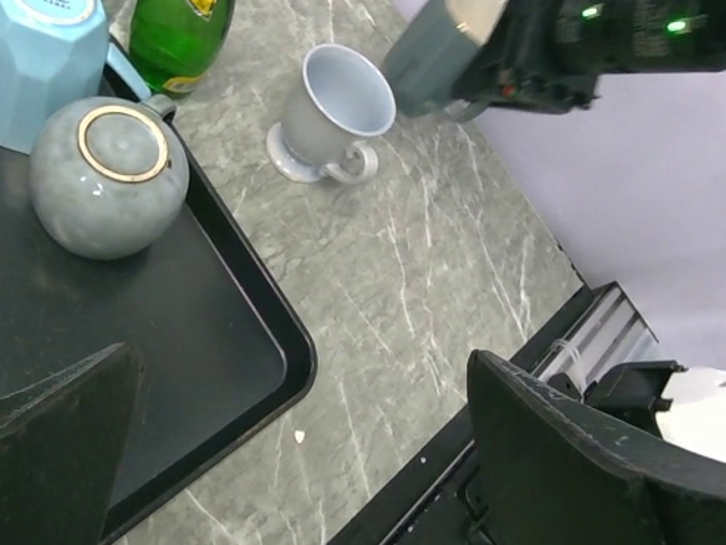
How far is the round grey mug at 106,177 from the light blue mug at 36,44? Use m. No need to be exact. 0.08 meters
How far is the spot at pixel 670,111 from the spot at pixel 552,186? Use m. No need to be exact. 0.15 meters
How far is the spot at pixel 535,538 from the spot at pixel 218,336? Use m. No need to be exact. 0.34 meters
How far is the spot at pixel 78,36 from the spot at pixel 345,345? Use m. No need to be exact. 0.29 meters
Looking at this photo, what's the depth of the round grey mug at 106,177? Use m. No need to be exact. 0.33 meters
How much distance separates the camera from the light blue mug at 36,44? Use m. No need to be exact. 0.32 meters
